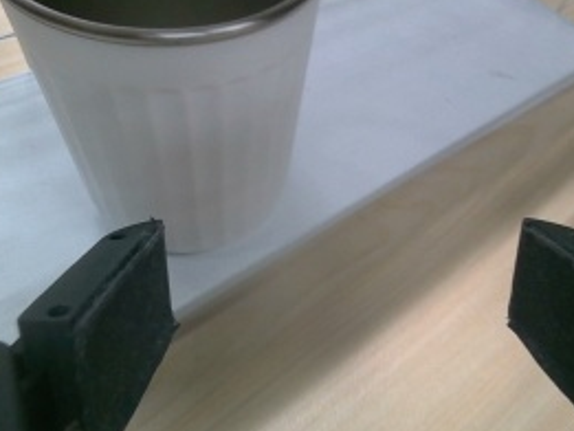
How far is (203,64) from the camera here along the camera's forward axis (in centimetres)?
11.5

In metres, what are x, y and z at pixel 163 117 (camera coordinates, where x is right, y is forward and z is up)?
(-0.033, 0.127, 0.026)

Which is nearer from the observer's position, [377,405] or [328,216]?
[377,405]

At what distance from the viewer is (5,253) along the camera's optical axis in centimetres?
18.4

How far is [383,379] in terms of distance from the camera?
7.21 inches

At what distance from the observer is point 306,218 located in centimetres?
20.5

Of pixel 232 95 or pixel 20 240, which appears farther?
pixel 20 240

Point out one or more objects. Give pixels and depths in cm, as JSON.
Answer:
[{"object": "wooden table", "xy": [355, 359], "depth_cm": 18.6}, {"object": "grey shelf board", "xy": [440, 62], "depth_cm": 28.8}]

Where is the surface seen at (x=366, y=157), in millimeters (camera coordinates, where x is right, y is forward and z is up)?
(39, 231, 28)

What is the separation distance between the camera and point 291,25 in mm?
121

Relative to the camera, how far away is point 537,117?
28.6cm

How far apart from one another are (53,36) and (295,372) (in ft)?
0.448

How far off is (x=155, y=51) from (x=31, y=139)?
0.460 feet

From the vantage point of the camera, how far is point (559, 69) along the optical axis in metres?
0.297

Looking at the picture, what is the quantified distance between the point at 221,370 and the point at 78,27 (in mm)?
126

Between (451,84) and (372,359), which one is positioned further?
(451,84)

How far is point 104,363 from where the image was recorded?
0.232 feet

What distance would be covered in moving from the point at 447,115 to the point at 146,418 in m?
0.206
